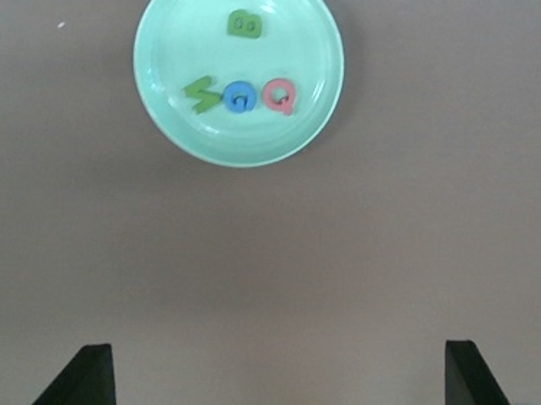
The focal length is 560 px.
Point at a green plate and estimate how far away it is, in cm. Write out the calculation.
Position in the image: (237, 50)
Opposite edges: (134, 61), (343, 61)
Span in pixels = 343 - 134 = 209 px
Physical span: about 19.9 cm
Depth = focal length * physical span / span in pixels = 560 * 19.9 / 209 = 53.3 cm
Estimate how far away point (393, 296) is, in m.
0.623
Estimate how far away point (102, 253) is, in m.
0.621
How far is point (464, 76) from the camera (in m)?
0.550
